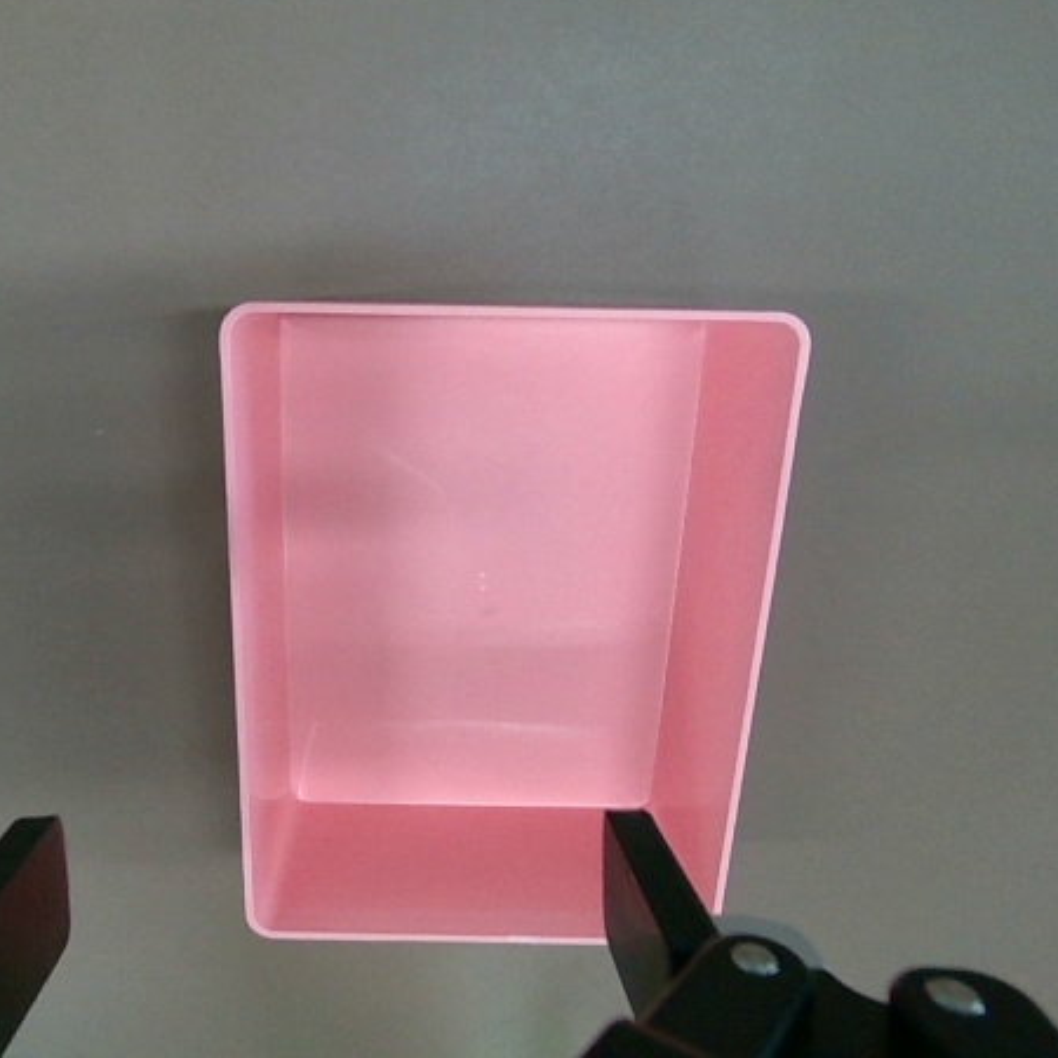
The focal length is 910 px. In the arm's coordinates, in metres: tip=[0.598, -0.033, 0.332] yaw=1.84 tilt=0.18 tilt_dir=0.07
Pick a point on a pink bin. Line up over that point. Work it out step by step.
Pink bin: at (509, 516)
Where the gripper would land: (391, 426)
Offset right in the image ≈ 0.064 m
Offset up in the image ≈ -0.051 m
Image right, in the arm's axes = (cos(yaw), sin(yaw)) = (cos(1.84), sin(1.84)) = (-0.266, 0.964)
Image up, in the arm's axes = (-sin(yaw), cos(yaw)) = (-0.964, -0.266)
Move = offset right · image right + offset up · image up = 0.064 · (-0.266, 0.964) + (-0.051) · (-0.964, -0.266) = (0.032, 0.075) m
Target = tip + move = (0.598, -0.033) + (0.032, 0.075) = (0.630, 0.042) m
Length of the move = √(0.032² + 0.075²) = 0.082 m
Lined up before the move (within 0.02 m)? 0.082 ≥ 0.02, so no
